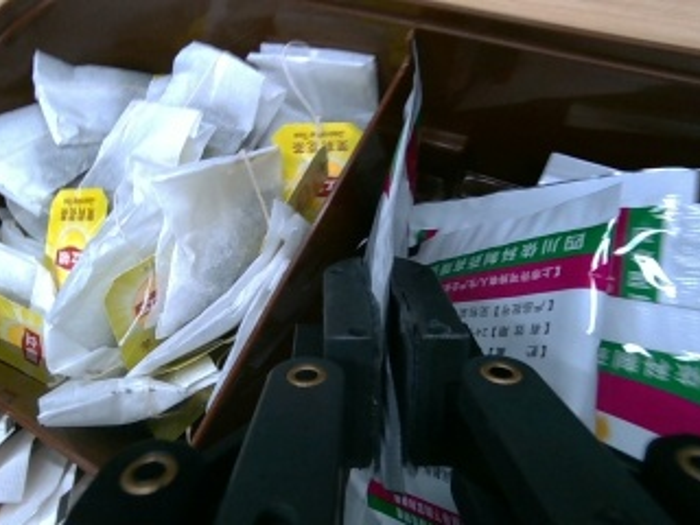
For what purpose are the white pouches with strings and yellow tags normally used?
Brewing tea
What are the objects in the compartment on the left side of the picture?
They are white tea bags with yellow tags.
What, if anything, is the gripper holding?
The gripper is holding a thin, flat packet edge-on between its jaws.
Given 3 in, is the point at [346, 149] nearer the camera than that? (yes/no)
No.
